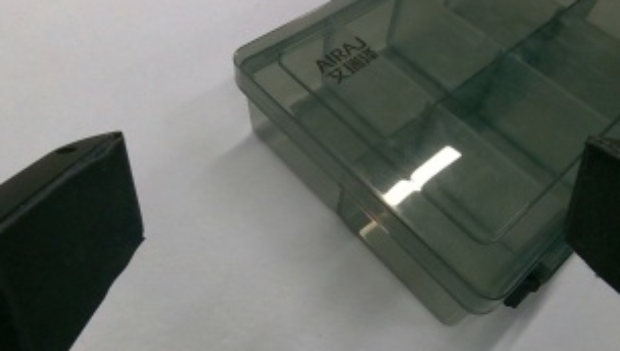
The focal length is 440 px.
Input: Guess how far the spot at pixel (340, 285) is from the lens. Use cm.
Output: 17.6
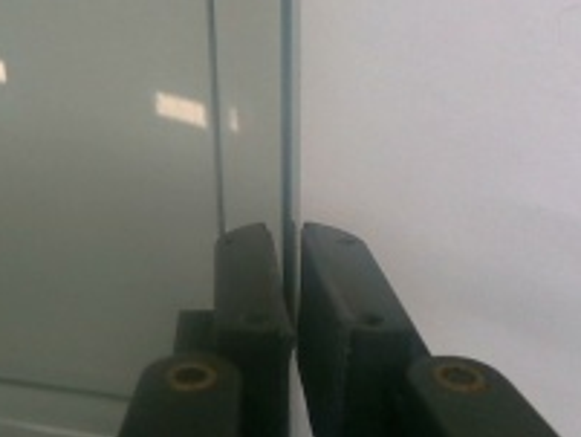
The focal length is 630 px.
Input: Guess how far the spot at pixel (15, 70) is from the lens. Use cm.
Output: 14.3
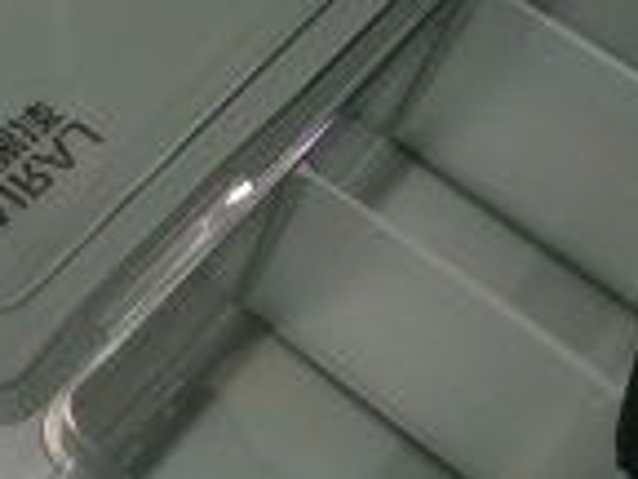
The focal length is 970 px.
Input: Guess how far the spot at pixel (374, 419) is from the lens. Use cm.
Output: 16.6
